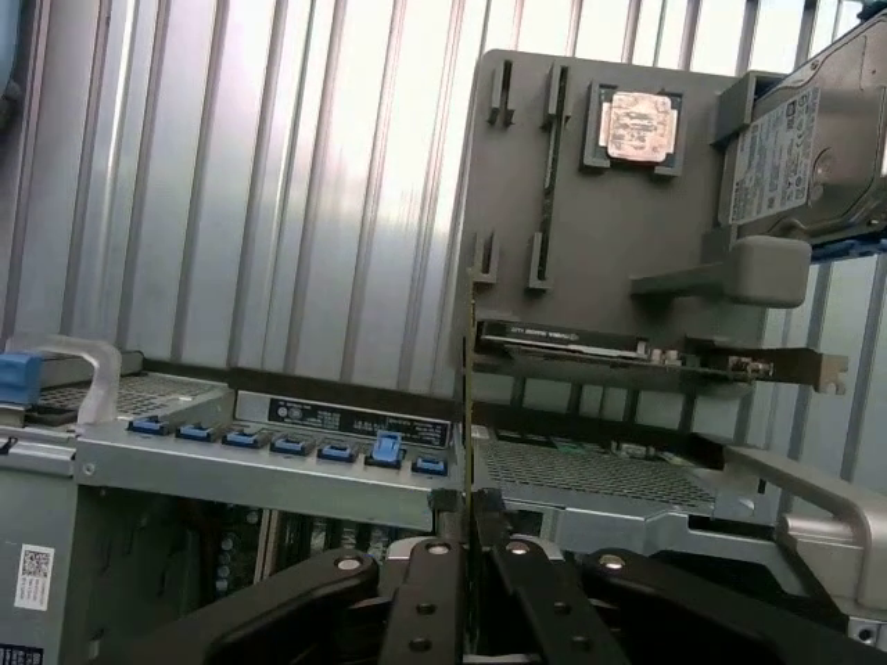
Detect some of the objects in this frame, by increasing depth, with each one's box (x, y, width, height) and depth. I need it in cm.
- CPU processor chip: [599, 91, 79, 72], 34.9 cm
- gray plastic tool holder: [453, 51, 311, 309], 36.2 cm

